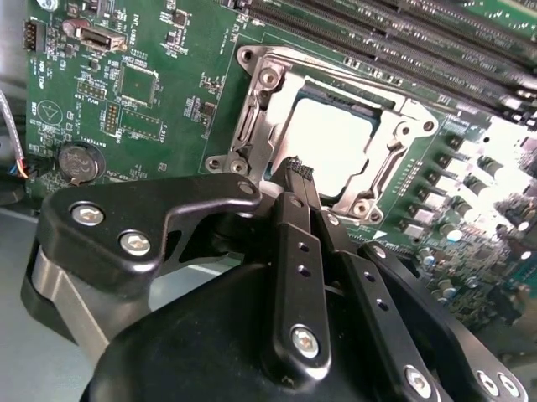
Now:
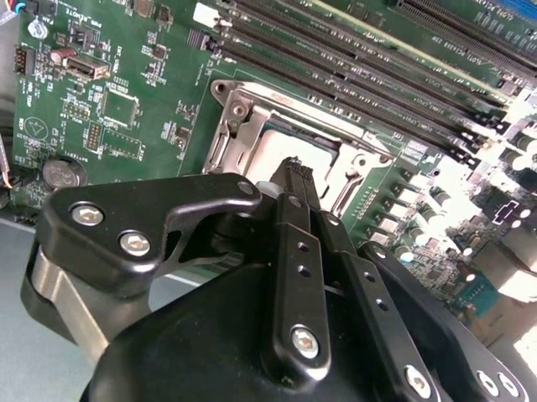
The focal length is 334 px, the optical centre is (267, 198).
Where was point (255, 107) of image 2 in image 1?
[287, 74]
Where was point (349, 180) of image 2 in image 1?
[391, 152]
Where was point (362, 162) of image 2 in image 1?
[405, 131]
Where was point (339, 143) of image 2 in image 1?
[380, 110]
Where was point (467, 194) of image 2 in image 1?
[521, 162]
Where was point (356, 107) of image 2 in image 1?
[398, 68]
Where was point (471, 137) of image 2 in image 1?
[528, 95]
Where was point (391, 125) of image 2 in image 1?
[437, 86]
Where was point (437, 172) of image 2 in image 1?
[487, 139]
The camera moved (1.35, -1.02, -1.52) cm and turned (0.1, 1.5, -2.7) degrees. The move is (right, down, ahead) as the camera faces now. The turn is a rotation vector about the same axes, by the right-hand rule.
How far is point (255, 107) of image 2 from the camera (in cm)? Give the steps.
Same point in image 1: (287, 74)
Lens distortion: small
With the camera's turn undone = (287, 74) rotated by (-0.1, -1.5, 2.7) degrees = (284, 76)
Shift in y = 76 − 107 = -31 px
Pixels from centre = 76 − 198 = -122 px
Depth = (focal length × move down − pixels from centre × move ahead) ÷ shift = (334 × (-1.02) − (-122) × (-1.52)) ÷ (-31) = (-340.68 − 185.44) ÷ (-31) = -526.12 ÷ (-31) = 17.0 cm
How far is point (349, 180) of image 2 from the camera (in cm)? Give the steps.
Same point in image 1: (391, 152)
Lens distortion: small
With the camera's turn undone = (391, 152) rotated by (-0.1, -1.5, 2.7) degrees = (383, 159)
Shift in x = 383 − 349 = 34 px
Pixels from centre = 383 − 267 = 116 px
Depth = (focal length × move right − pixels from centre × move ahead) ÷ shift = (334 × 1.35 − 116 × (-1.52)) ÷ 34 = (450.9 − (-176.32)) ÷ 34 = 627.22 ÷ 34 = 18.4 cm
